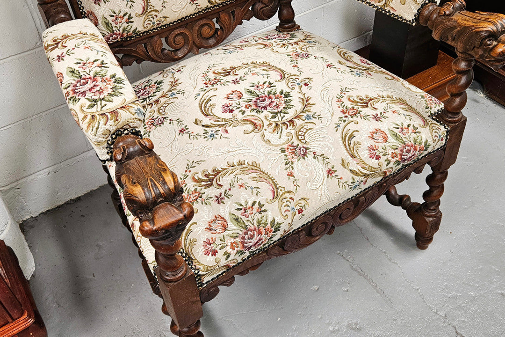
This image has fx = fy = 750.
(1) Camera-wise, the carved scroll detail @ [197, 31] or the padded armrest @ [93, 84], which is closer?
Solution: padded armrest
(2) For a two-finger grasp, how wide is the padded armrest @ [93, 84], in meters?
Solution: 0.121
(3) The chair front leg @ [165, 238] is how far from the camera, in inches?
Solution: 52.4
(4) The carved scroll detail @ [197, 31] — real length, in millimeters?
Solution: 417
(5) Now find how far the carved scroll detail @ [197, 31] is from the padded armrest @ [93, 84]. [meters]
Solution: 0.478
